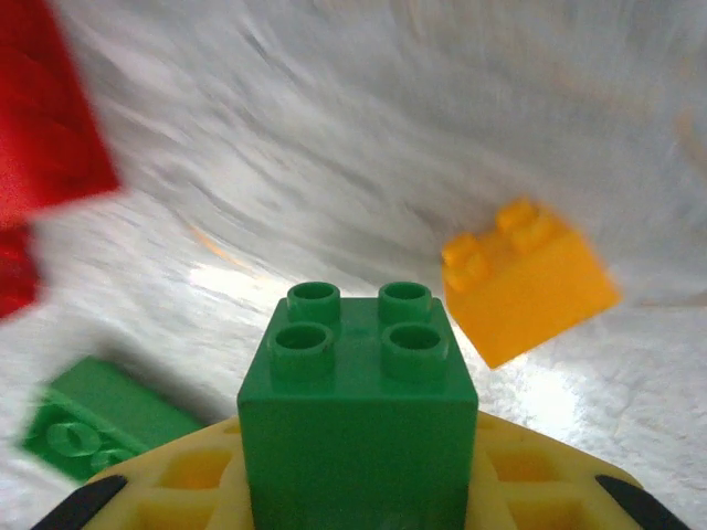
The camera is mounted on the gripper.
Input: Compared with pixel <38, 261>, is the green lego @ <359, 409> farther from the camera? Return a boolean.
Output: false
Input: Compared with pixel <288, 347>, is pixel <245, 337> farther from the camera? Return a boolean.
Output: true
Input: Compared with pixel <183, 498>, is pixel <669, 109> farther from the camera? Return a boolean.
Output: true
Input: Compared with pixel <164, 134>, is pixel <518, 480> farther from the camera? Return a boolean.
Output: false
